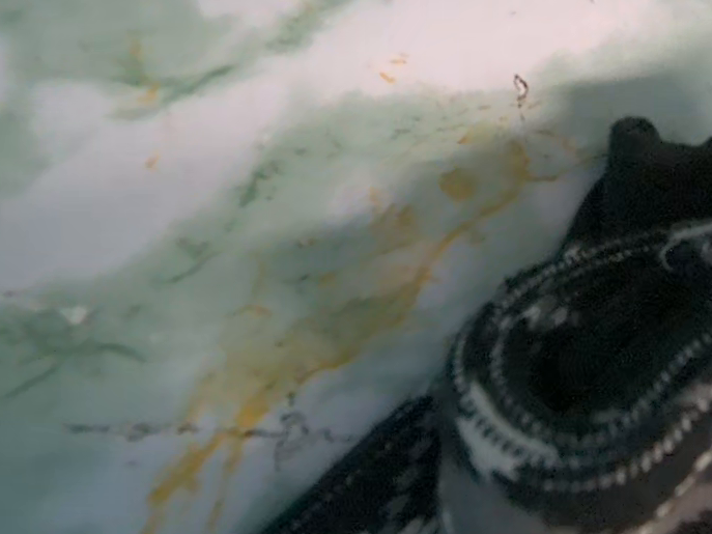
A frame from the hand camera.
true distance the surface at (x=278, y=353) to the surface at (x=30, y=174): 3 centimeters
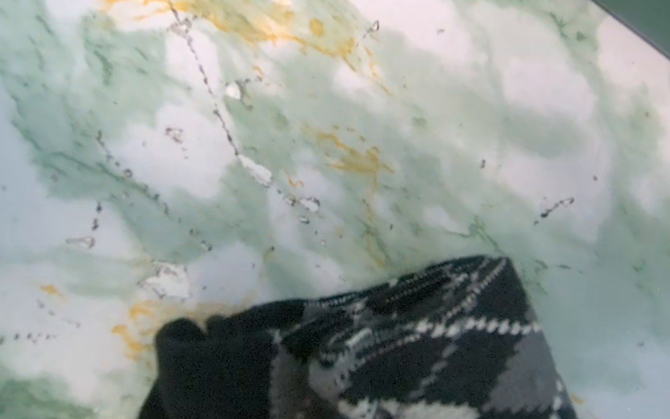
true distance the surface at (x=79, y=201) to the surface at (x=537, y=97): 13 centimeters
